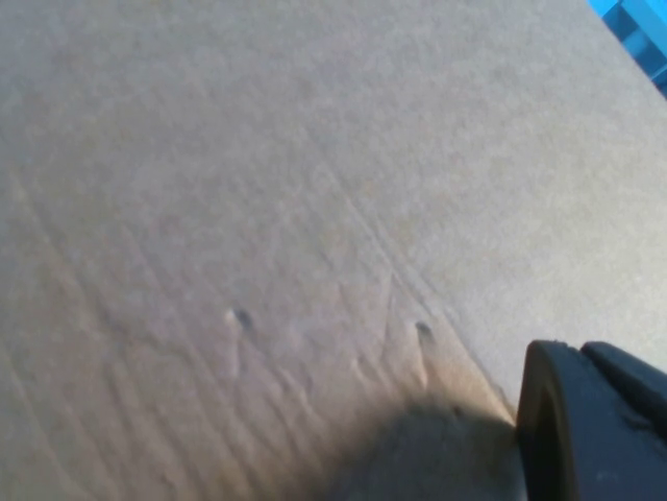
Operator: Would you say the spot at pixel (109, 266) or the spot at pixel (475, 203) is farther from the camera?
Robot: spot at pixel (475, 203)
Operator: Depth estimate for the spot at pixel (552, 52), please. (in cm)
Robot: 19
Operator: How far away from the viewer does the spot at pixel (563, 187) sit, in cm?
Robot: 16
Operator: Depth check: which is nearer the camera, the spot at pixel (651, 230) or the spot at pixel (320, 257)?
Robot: spot at pixel (320, 257)
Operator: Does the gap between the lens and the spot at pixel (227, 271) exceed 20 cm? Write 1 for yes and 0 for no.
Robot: 0
